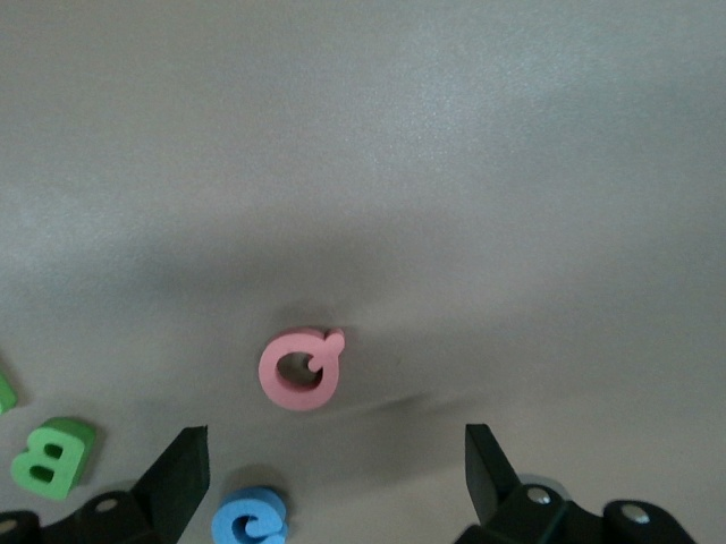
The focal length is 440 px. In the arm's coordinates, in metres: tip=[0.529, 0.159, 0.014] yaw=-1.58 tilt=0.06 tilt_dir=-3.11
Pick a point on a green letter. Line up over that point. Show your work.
Green letter: at (49, 469)
Going straight down, the gripper lands at: (339, 405)
Offset right in the picture ≈ -0.124 m
Offset up in the picture ≈ -0.026 m
Picture right, in the arm's axes = (cos(yaw), sin(yaw)) = (cos(-1.58), sin(-1.58)) = (-0.009, -1.000)
Picture up, in the arm's axes = (-sin(yaw), cos(yaw)) = (1.000, -0.009)
Move = offset right × picture right + offset up × picture up = -0.124 × (-0.009, -1.000) + (-0.026) × (1.000, -0.009) = (-0.025, 0.124) m
Target = tip + move = (0.529, 0.159) + (-0.025, 0.124) = (0.504, 0.283) m
Length of the move = √((-0.025)² + 0.124²) = 0.126 m
Lined up to begin with (within 0.02 m)? 0.126 ≥ 0.02, so no
